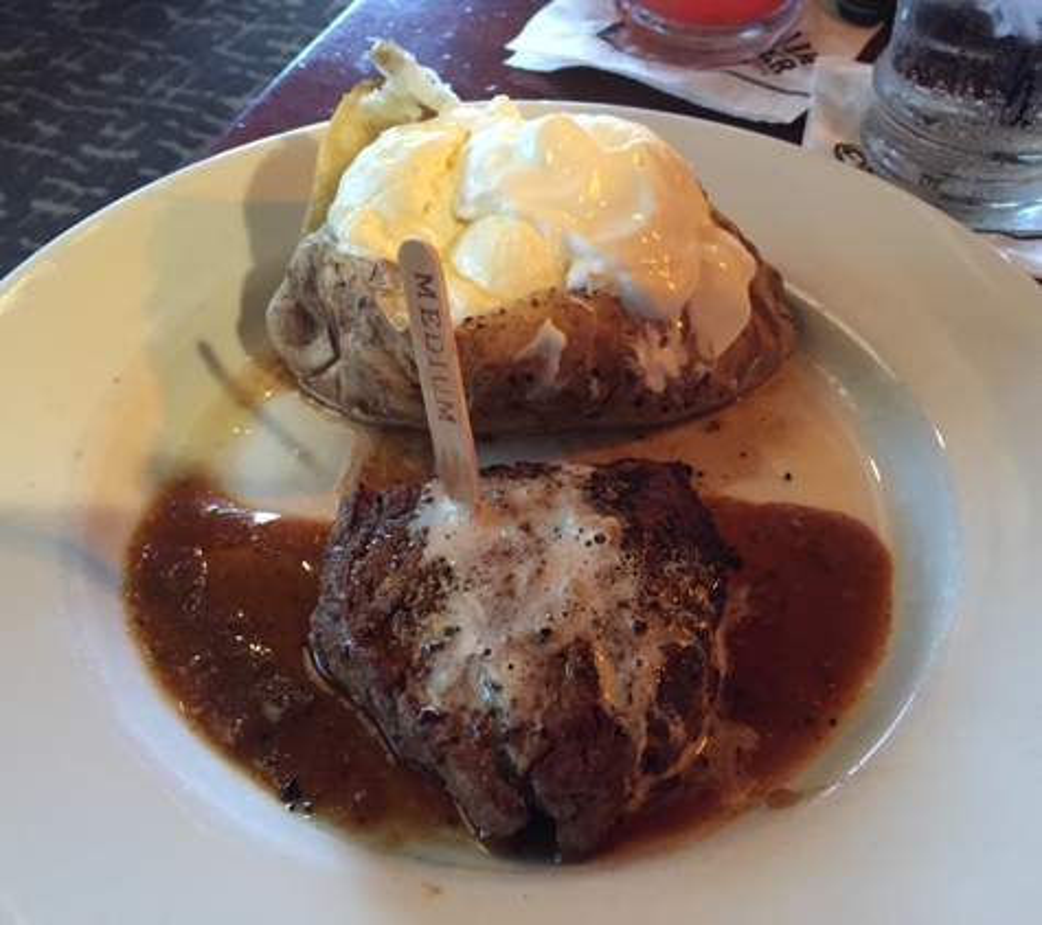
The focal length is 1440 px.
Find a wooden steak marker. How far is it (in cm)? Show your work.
Position in the image: (439, 371)
Edges: (413, 237), (470, 509)
Size in the image = sqrt((470 - 413)^2 + (509 - 237)^2) = 278 px
Real size ≈ 5.9 cm
Depth = focal length * real size / size in the image = 1440 * 5.9 / 278 = 30.6 cm
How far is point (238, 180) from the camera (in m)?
0.404
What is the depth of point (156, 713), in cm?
31.8
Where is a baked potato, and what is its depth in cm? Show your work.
Position in the image: (505, 340)
Edges: (277, 292), (764, 380)
Size in the image = sqrt((764 - 277)^2 + (380 - 292)^2) = 495 px
Real size ≈ 12.5 cm
Depth = focal length * real size / size in the image = 1440 * 12.5 / 495 = 36.4 cm
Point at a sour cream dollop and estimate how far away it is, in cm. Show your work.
Position in the image: (549, 215)
Edges: (352, 167), (751, 264)
Size in the image = sqrt((751 - 352)^2 + (264 - 167)^2) = 411 px
Real size ≈ 10.1 cm
Depth = focal length * real size / size in the image = 1440 * 10.1 / 411 = 35.4 cm
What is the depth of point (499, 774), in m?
0.296
